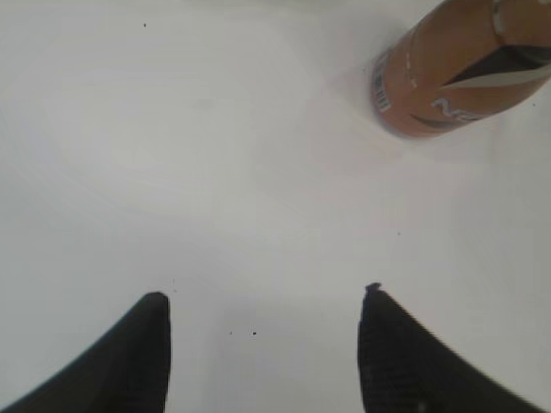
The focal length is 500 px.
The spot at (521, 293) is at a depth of 30.0cm.
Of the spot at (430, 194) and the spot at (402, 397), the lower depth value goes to the spot at (402, 397).
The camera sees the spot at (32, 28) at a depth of 25.6cm.
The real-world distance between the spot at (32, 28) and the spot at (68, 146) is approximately 6.4cm.
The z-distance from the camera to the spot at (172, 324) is 26.4cm.
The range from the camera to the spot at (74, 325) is 25.5cm.
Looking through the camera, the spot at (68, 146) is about 25.7cm away.
